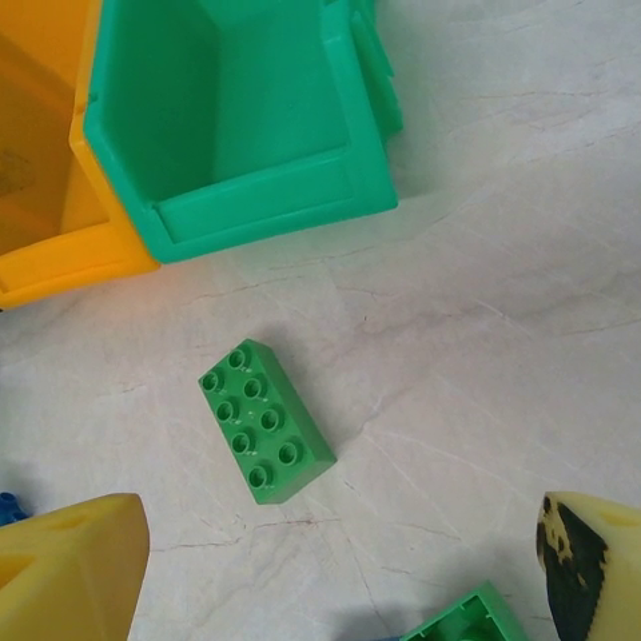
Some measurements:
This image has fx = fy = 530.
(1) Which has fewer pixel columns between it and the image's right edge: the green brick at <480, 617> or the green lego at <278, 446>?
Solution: The green brick
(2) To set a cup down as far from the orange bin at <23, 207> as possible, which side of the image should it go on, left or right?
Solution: Right
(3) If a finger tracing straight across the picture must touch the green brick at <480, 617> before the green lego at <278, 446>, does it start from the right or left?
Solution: Right
